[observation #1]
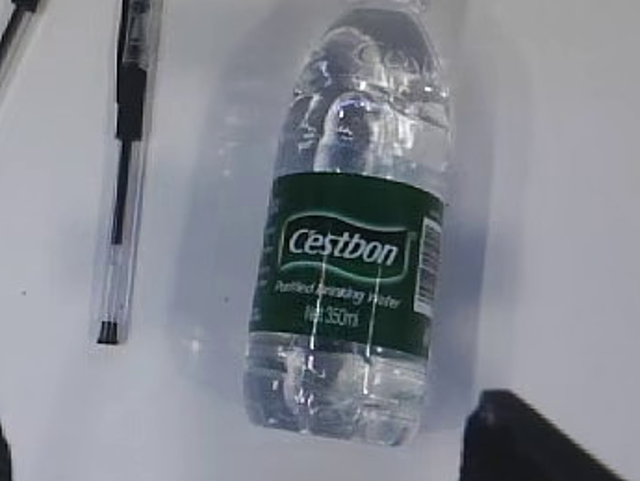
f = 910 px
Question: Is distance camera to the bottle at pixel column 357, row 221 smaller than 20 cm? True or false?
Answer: False.

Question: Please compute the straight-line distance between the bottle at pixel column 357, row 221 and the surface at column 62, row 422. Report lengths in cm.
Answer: 14.4

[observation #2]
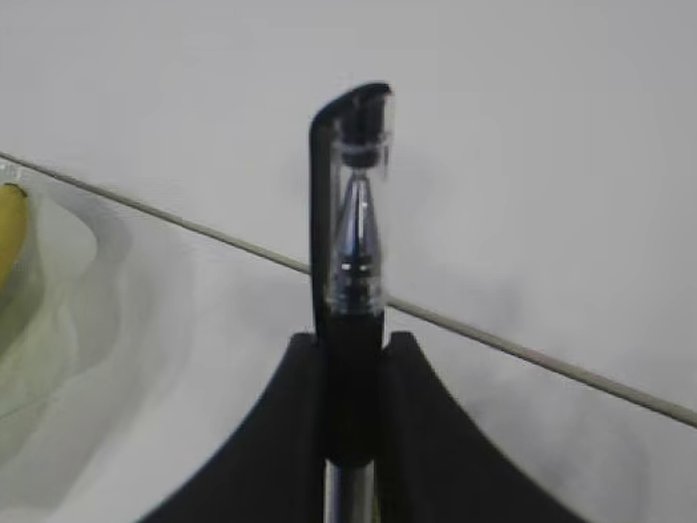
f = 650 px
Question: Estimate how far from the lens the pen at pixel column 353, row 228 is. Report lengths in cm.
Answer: 10.0

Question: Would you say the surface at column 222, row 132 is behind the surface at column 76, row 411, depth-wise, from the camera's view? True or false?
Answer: True.

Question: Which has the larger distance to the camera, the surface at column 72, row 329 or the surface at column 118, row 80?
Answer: surface at column 118, row 80

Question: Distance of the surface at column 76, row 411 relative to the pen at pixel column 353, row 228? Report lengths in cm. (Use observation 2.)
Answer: 33.1

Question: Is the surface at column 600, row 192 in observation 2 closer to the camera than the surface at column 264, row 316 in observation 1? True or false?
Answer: False.

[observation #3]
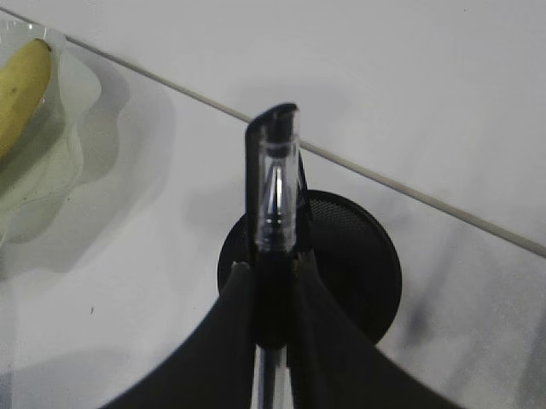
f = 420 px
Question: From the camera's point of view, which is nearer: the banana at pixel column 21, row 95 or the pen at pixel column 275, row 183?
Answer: pen

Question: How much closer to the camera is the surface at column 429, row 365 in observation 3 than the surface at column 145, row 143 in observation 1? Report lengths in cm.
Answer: 10.4

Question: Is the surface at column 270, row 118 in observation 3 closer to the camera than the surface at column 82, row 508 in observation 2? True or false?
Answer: True.

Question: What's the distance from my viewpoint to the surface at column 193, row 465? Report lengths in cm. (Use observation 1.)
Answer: 33.4

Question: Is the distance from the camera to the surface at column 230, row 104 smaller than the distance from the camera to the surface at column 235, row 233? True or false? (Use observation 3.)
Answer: False.

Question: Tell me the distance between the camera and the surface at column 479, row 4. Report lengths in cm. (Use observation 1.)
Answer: 36.1

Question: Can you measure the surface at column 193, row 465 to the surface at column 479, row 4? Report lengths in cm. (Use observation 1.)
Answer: 20.7

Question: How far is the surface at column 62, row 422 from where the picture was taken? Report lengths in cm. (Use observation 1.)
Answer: 34.3

